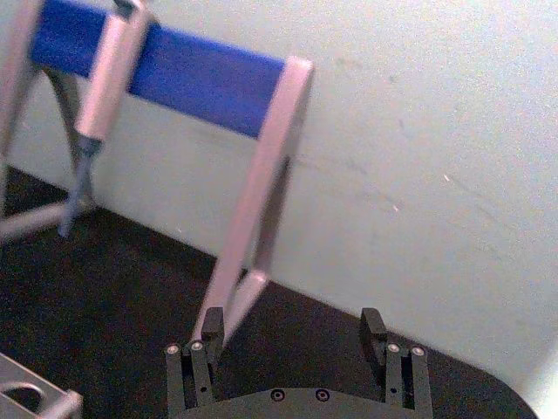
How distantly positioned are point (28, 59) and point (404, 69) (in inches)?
14.96

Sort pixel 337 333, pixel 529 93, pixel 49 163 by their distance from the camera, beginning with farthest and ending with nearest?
pixel 49 163, pixel 337 333, pixel 529 93

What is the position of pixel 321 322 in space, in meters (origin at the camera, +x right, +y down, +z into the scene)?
(0.053, 0.137, 0.415)

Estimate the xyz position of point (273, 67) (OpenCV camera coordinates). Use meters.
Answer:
(-0.003, -0.117, 0.281)

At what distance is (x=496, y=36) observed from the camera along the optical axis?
1.062ft

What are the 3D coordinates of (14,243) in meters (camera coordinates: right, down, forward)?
(-0.304, 0.039, 0.393)

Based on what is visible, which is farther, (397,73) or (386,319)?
(386,319)

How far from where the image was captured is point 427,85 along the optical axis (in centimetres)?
35.2

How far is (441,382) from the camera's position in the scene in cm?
38.3

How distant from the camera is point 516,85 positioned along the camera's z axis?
331 millimetres

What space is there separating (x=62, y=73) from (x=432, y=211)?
1.456ft

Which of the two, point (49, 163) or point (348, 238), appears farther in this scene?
point (49, 163)

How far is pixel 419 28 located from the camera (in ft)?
1.11

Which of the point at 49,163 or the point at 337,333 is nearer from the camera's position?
the point at 337,333

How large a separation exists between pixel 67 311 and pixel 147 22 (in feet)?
0.91

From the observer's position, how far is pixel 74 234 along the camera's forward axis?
44.0 centimetres

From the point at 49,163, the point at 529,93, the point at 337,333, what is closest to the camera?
the point at 529,93

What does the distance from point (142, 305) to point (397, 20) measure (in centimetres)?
39.3

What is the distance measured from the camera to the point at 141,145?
1.563ft

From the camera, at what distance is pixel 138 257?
17.14 inches

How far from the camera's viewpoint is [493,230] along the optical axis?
1.235 ft

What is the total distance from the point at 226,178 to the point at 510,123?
325 millimetres

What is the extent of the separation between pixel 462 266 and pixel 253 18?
1.217 feet
